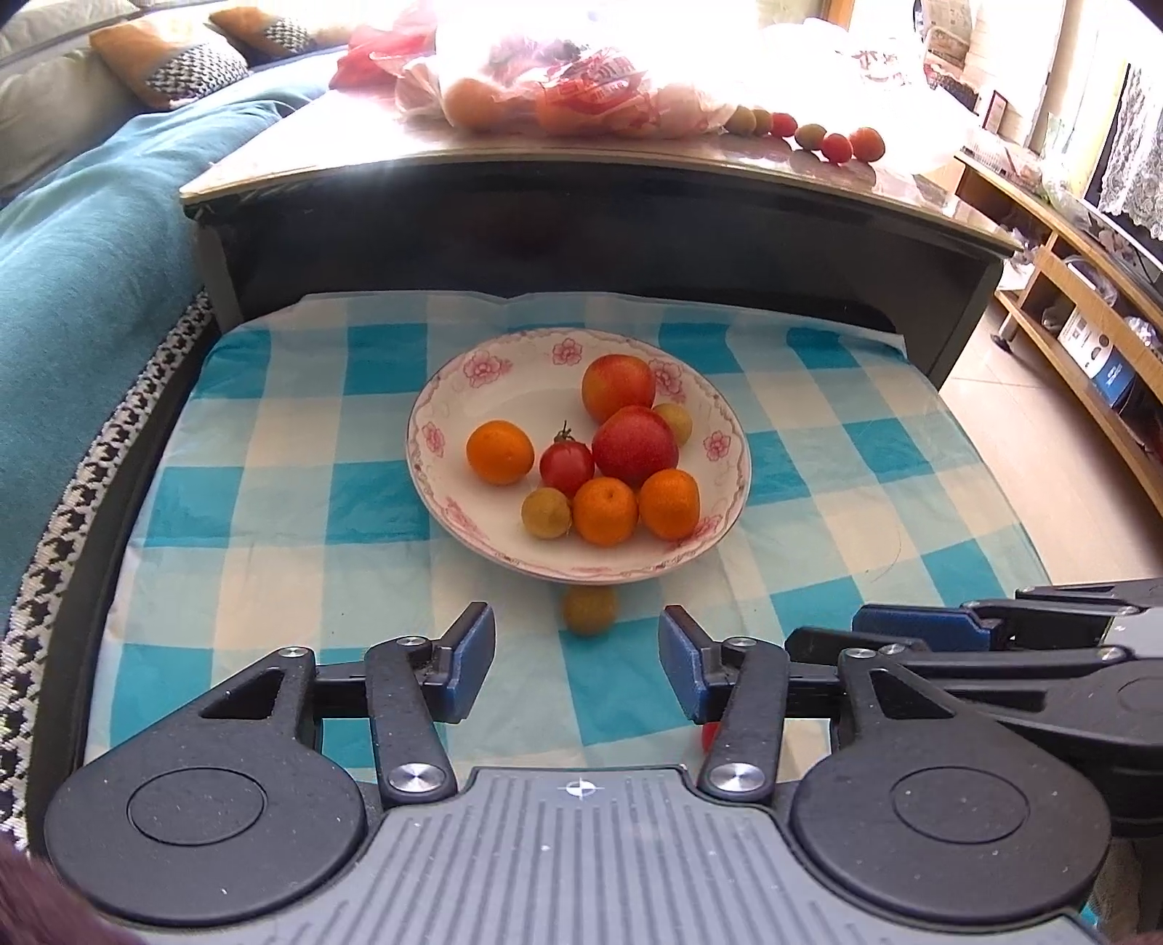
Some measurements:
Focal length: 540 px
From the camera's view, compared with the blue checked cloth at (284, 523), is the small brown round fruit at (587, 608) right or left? right
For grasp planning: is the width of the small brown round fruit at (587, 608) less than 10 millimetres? no
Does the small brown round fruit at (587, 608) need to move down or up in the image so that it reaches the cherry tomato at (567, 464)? up
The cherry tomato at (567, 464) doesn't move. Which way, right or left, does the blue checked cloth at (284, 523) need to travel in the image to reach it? right
